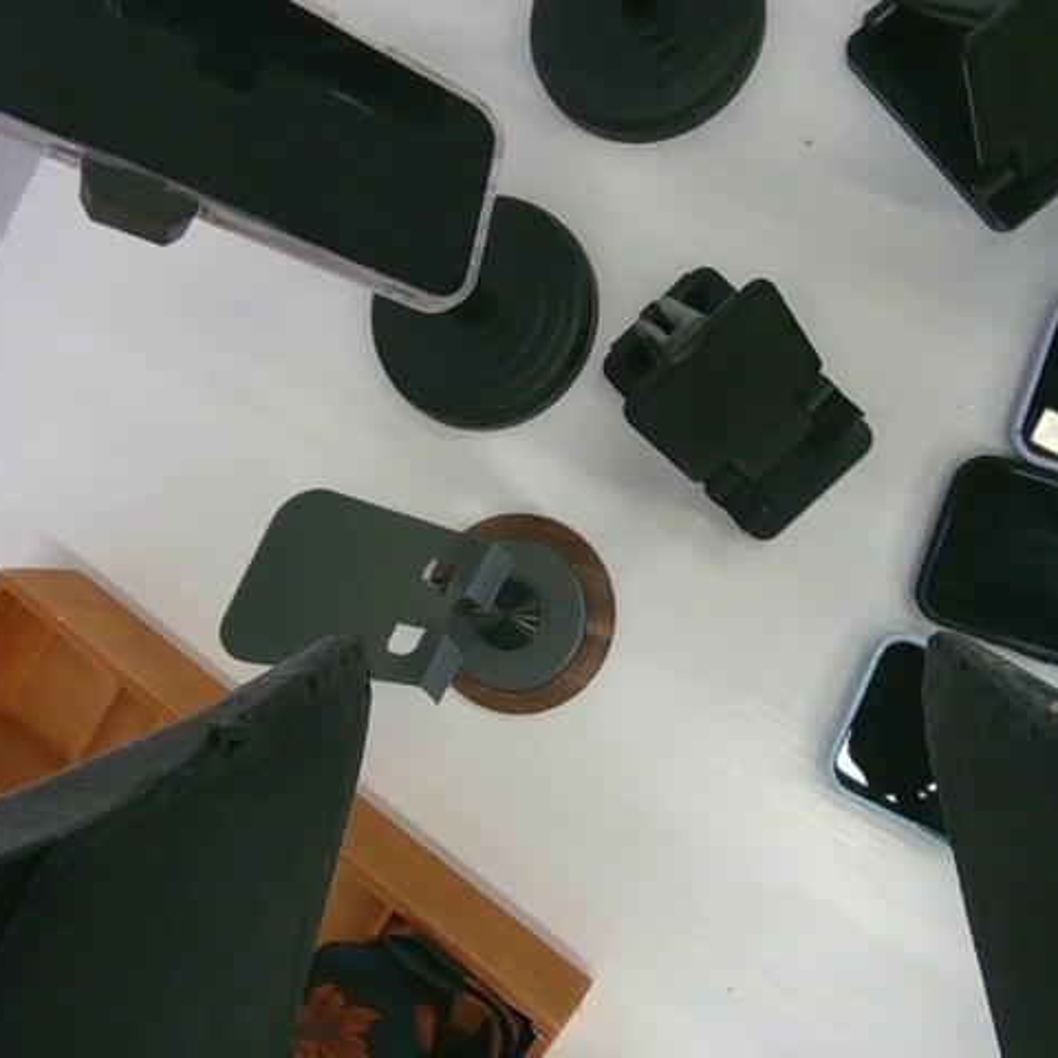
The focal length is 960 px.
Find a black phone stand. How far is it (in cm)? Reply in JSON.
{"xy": [986, 71], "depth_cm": 33.1}
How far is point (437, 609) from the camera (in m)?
0.38
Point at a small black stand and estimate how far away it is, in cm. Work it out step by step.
Pixel: (479, 362)
Endpoints: (406, 397), (582, 254)
Apparent span = √((582 − 406)² + (397 − 254)²) = 227 px
Physical span ≈ 10.7 cm
Depth = focal length × physical span / apparent span = 960 × 10.7 / 227 = 45.3 cm
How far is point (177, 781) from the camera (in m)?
0.09
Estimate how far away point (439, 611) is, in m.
0.39
